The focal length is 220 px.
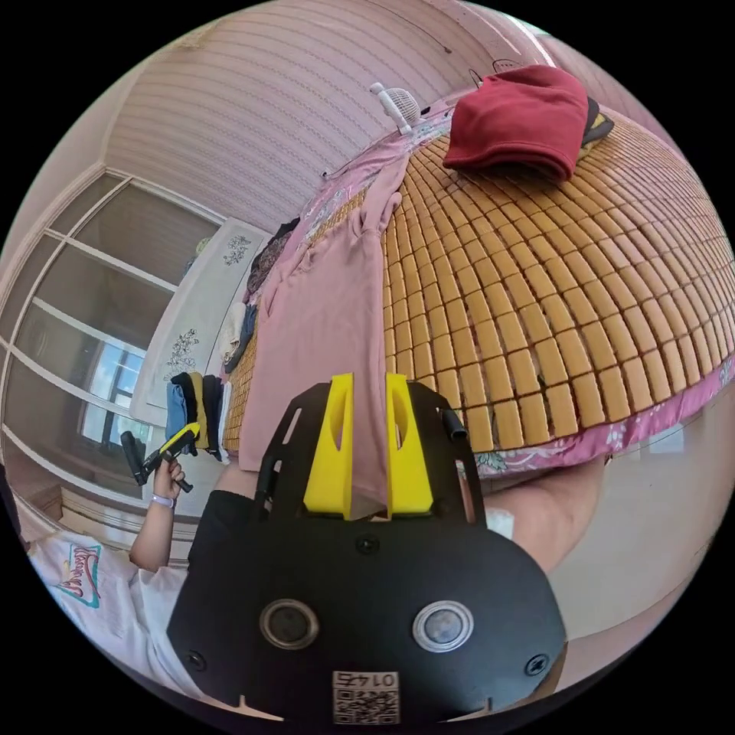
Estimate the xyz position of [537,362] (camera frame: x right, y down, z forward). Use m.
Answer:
(0.139, -0.011, 0.146)

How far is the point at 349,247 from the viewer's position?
0.42m

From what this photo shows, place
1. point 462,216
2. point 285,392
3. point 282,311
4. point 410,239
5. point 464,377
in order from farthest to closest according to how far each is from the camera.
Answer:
point 282,311, point 285,392, point 410,239, point 462,216, point 464,377

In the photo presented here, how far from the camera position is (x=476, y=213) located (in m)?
0.23

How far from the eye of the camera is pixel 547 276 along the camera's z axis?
0.15 metres

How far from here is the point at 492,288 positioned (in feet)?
0.63

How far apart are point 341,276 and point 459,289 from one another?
0.27 metres

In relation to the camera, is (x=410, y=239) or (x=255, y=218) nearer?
(x=410, y=239)

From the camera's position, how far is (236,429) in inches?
24.47

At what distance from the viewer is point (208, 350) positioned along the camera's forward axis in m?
1.17

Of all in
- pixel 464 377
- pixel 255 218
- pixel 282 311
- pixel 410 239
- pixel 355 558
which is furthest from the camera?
pixel 255 218

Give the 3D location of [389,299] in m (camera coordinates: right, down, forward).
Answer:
(0.028, -0.109, 0.298)

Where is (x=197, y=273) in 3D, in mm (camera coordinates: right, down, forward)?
(-1297, -765, 1204)

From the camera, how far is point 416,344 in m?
0.24

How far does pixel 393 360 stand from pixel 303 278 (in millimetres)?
478

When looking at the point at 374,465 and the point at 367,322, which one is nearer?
the point at 374,465

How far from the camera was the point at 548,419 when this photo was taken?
5.18 inches

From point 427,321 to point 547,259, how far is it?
0.15 metres

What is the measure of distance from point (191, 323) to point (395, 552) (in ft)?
5.45

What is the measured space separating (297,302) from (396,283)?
0.35 meters

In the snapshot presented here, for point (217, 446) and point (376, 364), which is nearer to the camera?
point (376, 364)

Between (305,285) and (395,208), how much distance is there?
309mm

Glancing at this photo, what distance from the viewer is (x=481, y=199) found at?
8.84 inches
